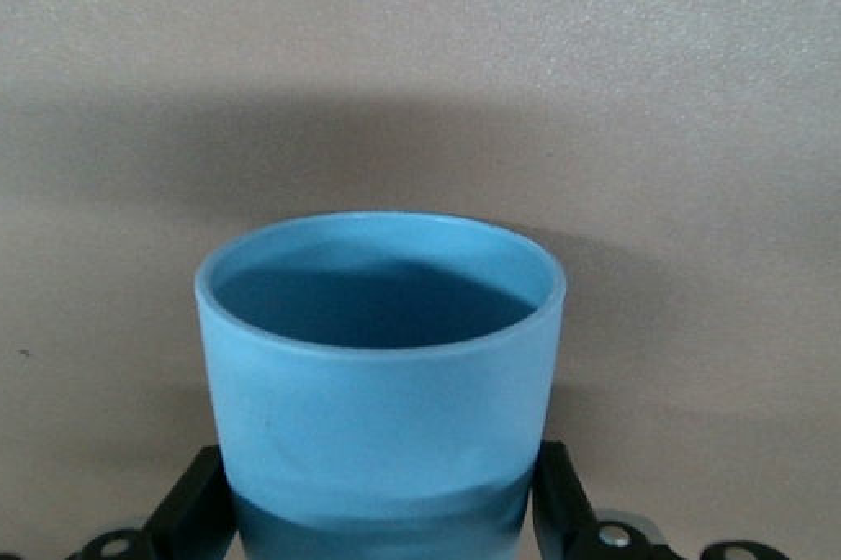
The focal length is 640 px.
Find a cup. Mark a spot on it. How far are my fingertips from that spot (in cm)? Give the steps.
Where the fingertips would meet: pixel (384, 469), depth ≈ 16.4 cm
Cup: pixel (365, 477), depth ≈ 11.2 cm
Ahead = object depth - fingertip depth = 11.2 - 16.4 = -5.2 cm
Right of the fingertips ≈ 0.0 cm
Down from the fingertips ≈ -1.7 cm
Distance = sqrt(ahead^2 + right^2 + down^2) = sqrt((-5.2)^2 + 0.0^2 + (-1.7)^2) = 5.5 cm
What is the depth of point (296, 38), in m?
0.161
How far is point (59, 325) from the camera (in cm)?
18.8
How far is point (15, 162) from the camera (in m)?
0.177
